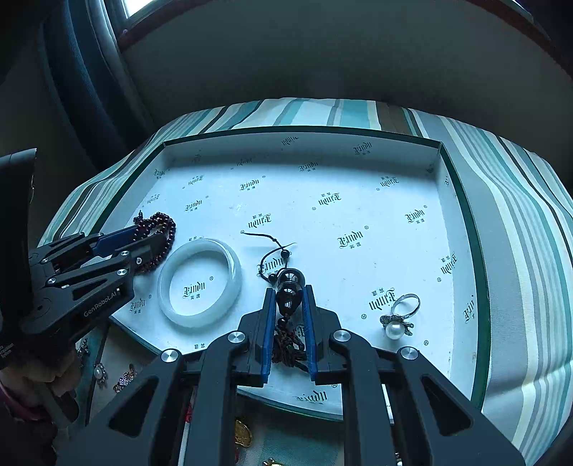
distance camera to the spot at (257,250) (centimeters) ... 15.8
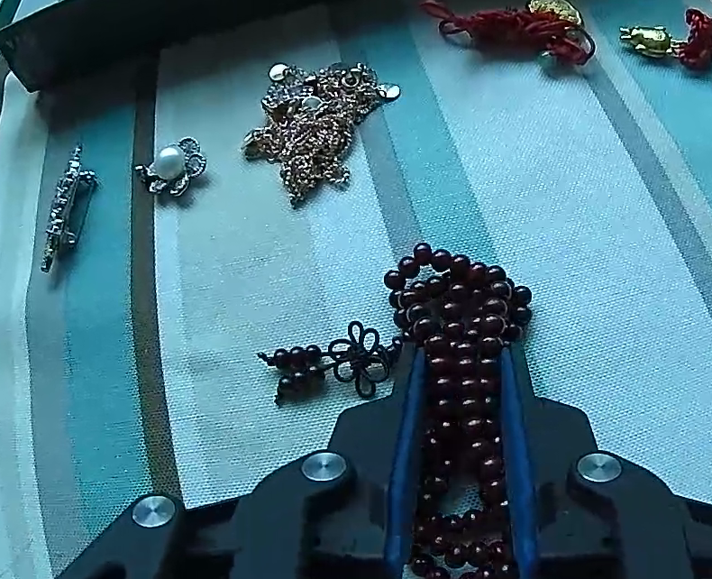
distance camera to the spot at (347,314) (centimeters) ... 13.9
